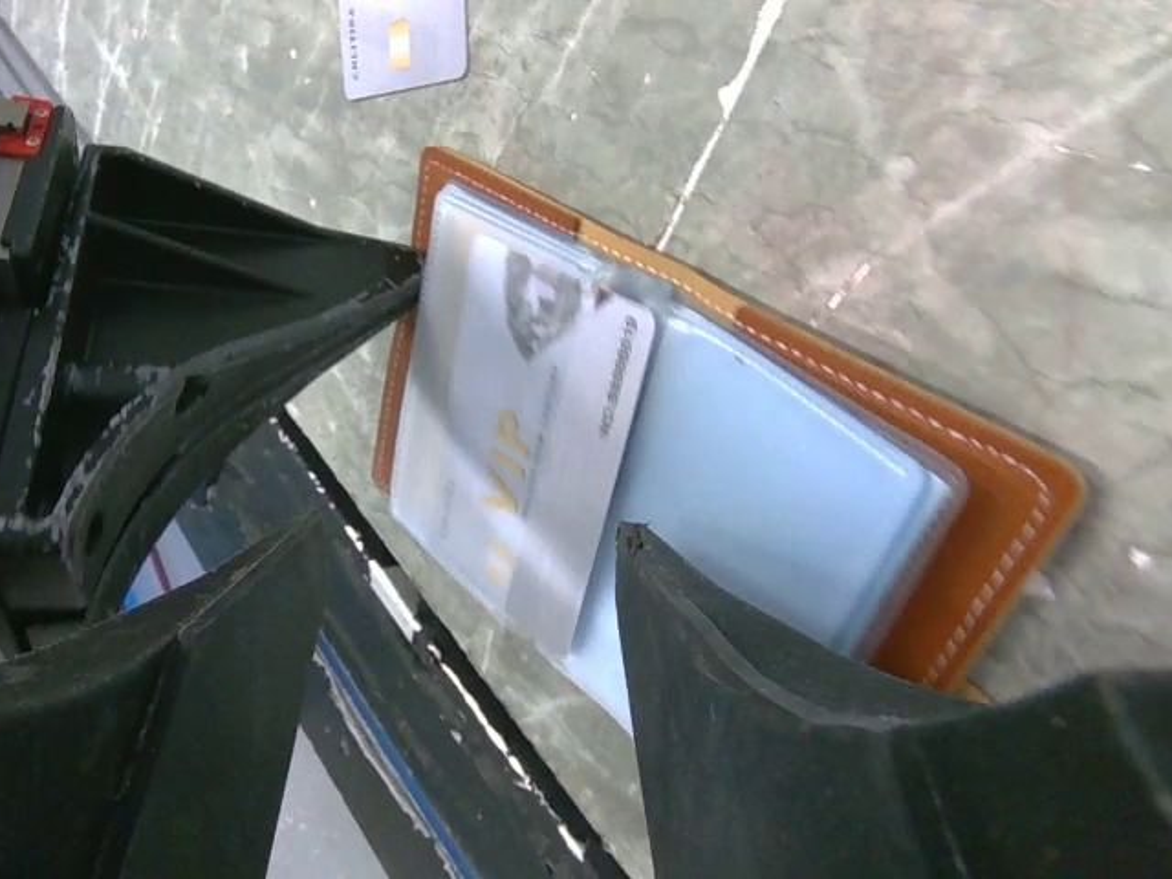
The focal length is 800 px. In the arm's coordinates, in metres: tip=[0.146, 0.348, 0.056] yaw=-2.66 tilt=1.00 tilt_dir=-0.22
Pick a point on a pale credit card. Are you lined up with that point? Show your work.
Pale credit card: pixel (530, 361)
Where the gripper would land if lowered straight down: (589, 495)
Error right in the image ≈ -0.019 m
Error up in the image ≈ 0.026 m
Image right, in the arm's axes = (cos(yaw), sin(yaw)) = (cos(-2.66), sin(-2.66)) = (-0.886, -0.463)
Image up, in the arm's axes = (-sin(yaw), cos(yaw)) = (0.463, -0.886)
Move = error right × image right + error up × image up = -0.019 × (-0.886, -0.463) + 0.026 × (0.463, -0.886) = (0.029, -0.014) m
Target = tip + move = (0.146, 0.348) + (0.029, -0.014) = (0.175, 0.334) m
Length of the move = √(0.029² + (-0.014)²) = 0.032 m
Lined up (within 0.02 m)? 0.032 ≥ 0.02, so no
